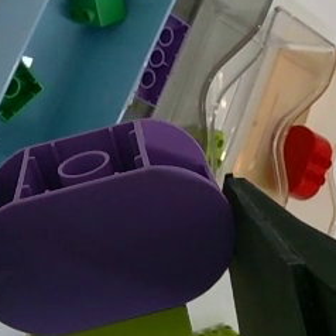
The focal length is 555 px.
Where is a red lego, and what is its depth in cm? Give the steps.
Position in the image: (308, 160)
Opposite edges: (308, 127), (308, 201)
Size in the image = 201 − 127 = 74 px
Actual size ≈ 6.6 cm
Depth = focal length × actual size / size in the image = 555 × 6.6 / 74 = 49.5 cm
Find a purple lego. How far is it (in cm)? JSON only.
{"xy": [167, 55], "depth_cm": 39.3}
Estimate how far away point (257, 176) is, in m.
0.501
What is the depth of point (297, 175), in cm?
48.2
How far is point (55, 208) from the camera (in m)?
0.117
